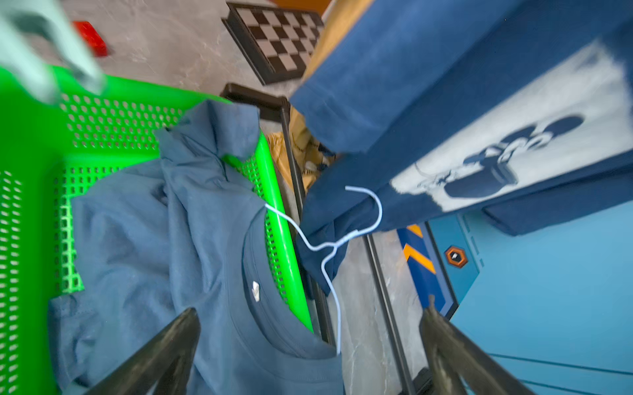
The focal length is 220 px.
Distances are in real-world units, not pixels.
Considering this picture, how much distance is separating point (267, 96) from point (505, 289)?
0.583m

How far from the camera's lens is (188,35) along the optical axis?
1.346 feet

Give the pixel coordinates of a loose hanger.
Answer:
(341,242)

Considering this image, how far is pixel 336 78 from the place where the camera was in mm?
146

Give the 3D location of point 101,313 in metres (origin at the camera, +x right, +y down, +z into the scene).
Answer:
(-0.188, 0.102, 0.199)

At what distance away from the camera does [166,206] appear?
0.834 feet

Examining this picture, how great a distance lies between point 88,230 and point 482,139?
1.241ft

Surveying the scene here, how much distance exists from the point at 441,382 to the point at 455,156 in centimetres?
20.5

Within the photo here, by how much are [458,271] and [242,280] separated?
48.9cm

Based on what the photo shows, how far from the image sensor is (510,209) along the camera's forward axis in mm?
344

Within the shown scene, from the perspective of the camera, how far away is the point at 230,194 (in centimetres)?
26.8

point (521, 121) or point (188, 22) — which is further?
point (188, 22)

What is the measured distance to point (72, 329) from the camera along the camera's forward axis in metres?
0.208

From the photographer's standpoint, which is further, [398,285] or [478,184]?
[398,285]

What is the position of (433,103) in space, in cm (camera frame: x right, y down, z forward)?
(9.2, -6.2, 16.4)

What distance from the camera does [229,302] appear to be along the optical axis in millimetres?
232

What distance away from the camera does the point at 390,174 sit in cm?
21.5

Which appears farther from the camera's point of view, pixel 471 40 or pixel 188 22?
pixel 188 22
